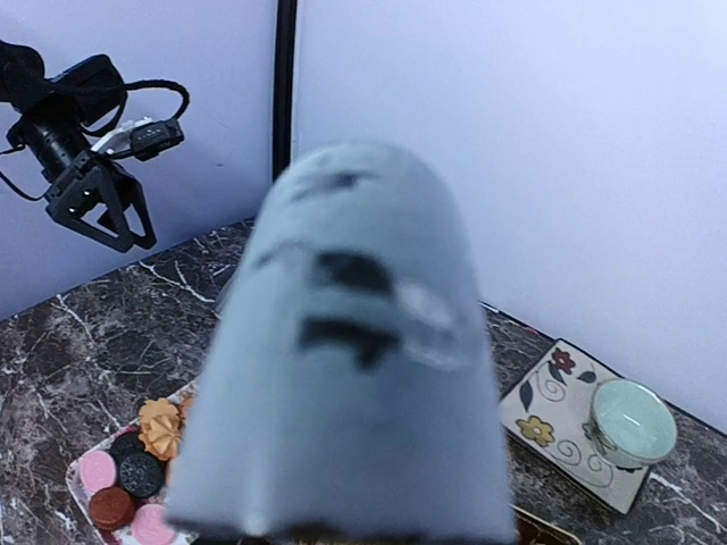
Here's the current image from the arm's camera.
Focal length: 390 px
[request] right or left: gripper position relative to the floral tray @ <177, 396> in the photo?
[reply] Right.
[request] Should the robot move its gripper left or right to get away from the pink cookie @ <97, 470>?
[reply] Right.
[request] In this image, which way should the gripper move vertically to get farther from the pink cookie? Answer up or down.
[reply] Up.
